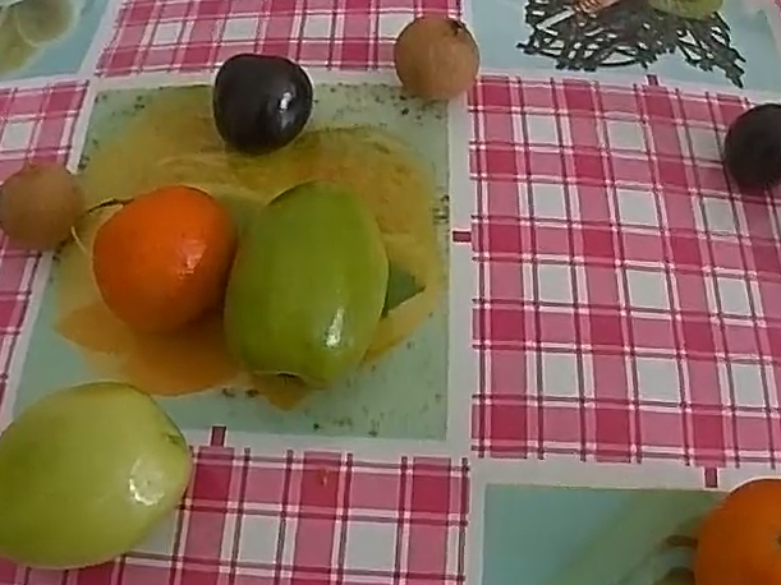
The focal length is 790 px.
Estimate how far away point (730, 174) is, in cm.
20.0
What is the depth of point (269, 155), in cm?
22.3
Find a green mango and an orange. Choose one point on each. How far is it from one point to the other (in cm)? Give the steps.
Green mango: at (306, 294), depth: about 17.0 cm
Orange: at (775, 548), depth: about 13.5 cm
Gap across the image: about 10.9 cm
Depth gap = 17.0 - 13.5 = 3.5 cm
Distance = sqrt(gap across the image^2 + depth gap^2) = sqrt(10.9^2 + 3.5^2) = 11.4 cm
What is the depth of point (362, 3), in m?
0.244
